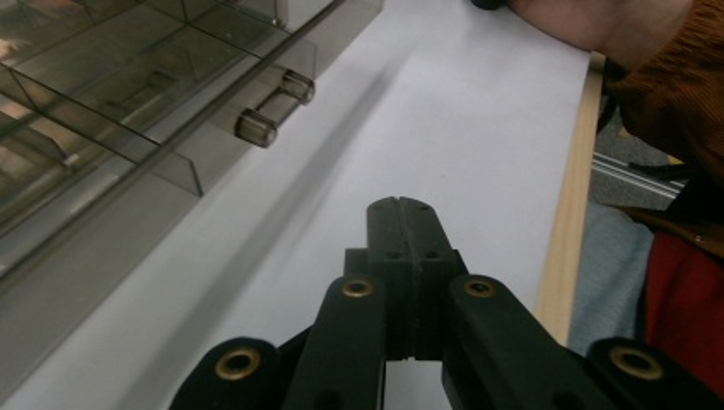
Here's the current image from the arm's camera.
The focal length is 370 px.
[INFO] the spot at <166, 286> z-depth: 13.5 centimetres
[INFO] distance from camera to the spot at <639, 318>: 26.3 centimetres
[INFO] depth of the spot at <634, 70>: 26.2 centimetres
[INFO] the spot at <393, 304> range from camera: 8.0 centimetres
